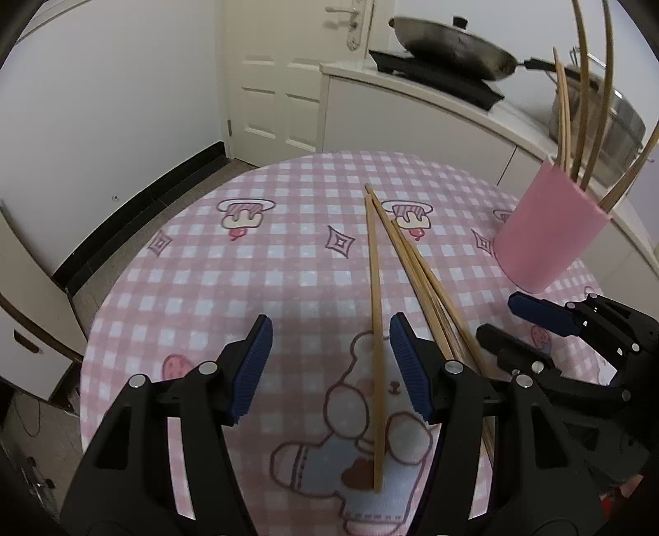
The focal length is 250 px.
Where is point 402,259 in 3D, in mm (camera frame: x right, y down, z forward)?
(55, 4, 193)

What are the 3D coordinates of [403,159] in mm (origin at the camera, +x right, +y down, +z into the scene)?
(91, -120, 298)

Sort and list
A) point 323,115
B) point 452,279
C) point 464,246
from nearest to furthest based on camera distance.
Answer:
point 452,279 < point 464,246 < point 323,115

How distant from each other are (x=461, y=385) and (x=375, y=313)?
10.0 centimetres

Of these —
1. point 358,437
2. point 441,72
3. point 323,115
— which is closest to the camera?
point 358,437

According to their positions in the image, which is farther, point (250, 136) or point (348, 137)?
point (250, 136)

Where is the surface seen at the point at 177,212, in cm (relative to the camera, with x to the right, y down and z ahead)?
(-82.4, -22.7, 117.6)

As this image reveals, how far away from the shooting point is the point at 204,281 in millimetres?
166

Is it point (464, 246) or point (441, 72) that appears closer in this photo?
point (464, 246)

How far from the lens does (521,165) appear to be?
1.104ft

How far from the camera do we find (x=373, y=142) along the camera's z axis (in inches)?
18.64

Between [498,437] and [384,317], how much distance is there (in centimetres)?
11.6

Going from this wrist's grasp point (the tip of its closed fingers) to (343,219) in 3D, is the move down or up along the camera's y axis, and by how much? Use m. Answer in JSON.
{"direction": "up", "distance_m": 0.065}

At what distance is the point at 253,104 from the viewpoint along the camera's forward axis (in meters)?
1.15

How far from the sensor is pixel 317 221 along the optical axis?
0.699 ft

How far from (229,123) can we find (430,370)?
1643 millimetres

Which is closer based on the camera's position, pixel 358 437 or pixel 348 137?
pixel 358 437

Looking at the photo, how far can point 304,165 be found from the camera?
26.8cm

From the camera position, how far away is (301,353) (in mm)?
143

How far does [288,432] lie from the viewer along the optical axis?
0.367ft

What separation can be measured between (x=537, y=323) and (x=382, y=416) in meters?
0.12

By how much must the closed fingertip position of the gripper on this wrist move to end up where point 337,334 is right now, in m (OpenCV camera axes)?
(0.004, 0.015, 0.022)

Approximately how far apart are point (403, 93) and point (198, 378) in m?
0.48

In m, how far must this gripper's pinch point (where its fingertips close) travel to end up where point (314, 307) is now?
0.04

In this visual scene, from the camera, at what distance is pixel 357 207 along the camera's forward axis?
22.9cm

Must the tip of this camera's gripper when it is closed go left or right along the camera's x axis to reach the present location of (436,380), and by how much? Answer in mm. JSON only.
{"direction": "right", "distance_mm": 34}

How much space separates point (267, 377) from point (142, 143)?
4.666ft
